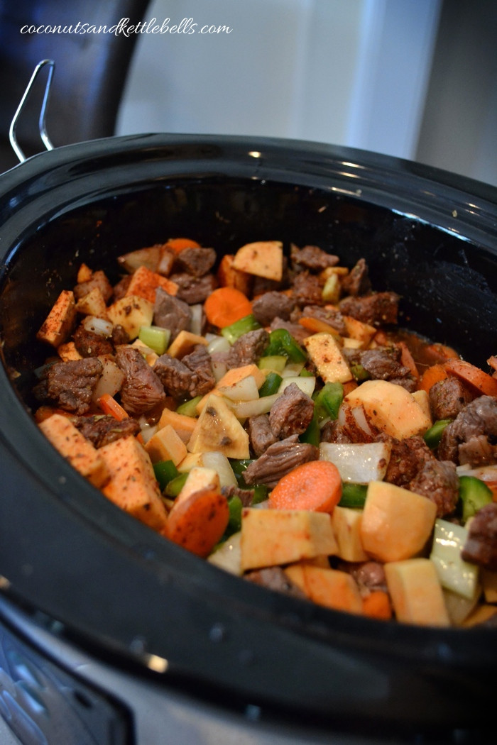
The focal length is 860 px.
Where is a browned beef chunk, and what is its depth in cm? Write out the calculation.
Location: (280, 461)
Endpoints: (244, 479), (313, 445)
Apparent span = √((313 - 244)² + (479 - 445)²) = 77 px
Real span ≈ 3.2 cm
Depth = focal length × real span / apparent span = 860 × 3.2 / 77 = 35.7 cm
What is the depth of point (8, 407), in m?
0.296
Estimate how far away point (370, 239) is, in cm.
45.0
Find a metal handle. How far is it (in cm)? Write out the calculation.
Location: (41, 113)
Endpoints: (20, 162), (46, 59)
Apparent span = √((46 - 20)² + (162 - 59)²) = 106 px
Real span ≈ 5.1 cm
Depth = focal length × real span / apparent span = 860 × 5.1 / 106 = 41.4 cm
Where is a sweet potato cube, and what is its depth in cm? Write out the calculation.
Location: (133, 482)
Endpoints: (114, 440), (156, 530)
Apparent span = √((156 - 114)² + (530 - 440)²) = 99 px
Real span ≈ 3.6 cm
Depth = focal length × real span / apparent span = 860 × 3.6 / 99 = 31.3 cm
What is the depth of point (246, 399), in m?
0.397
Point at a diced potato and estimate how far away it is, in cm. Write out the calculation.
Location: (284, 536)
Endpoints: (241, 540), (332, 533)
Apparent span = √((332 - 241)² + (540 - 533)²) = 91 px
Real span ≈ 3.2 cm
Depth = focal length × real span / apparent span = 860 × 3.2 / 91 = 30.2 cm
